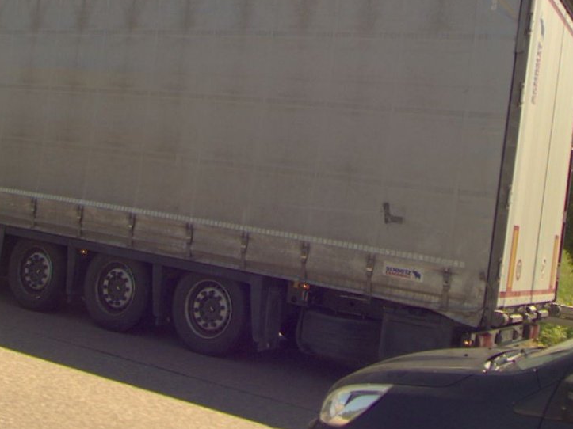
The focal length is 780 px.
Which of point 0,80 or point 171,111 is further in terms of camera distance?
point 0,80

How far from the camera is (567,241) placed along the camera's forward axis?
636 cm

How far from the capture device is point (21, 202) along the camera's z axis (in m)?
9.53

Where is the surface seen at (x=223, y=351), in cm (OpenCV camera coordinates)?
(-70, 146, 860)

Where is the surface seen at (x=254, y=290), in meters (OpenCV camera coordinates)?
(-0.32, 0.73, 7.84)

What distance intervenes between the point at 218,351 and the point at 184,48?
10.5 feet

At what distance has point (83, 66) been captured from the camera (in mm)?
9131

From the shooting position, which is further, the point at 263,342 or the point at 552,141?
the point at 263,342

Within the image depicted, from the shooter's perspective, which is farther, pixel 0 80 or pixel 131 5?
pixel 0 80

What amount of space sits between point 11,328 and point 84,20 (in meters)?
3.56

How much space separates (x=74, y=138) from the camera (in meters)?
9.15

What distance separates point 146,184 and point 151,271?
0.92 m

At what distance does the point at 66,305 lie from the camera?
29.9 feet

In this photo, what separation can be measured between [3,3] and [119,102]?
2.44 metres

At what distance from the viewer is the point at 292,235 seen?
24.9 ft

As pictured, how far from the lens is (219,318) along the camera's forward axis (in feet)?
26.4

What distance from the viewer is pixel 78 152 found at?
9.15 m

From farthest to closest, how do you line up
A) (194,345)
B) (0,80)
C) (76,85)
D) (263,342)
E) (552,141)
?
(0,80) → (76,85) → (194,345) → (263,342) → (552,141)

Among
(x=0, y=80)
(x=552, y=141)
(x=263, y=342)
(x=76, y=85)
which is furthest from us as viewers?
(x=0, y=80)

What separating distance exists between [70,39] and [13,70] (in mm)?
994

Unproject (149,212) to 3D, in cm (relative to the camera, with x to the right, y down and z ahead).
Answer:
(-150, -2, 847)

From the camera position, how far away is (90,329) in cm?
887

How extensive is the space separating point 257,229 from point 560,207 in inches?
114
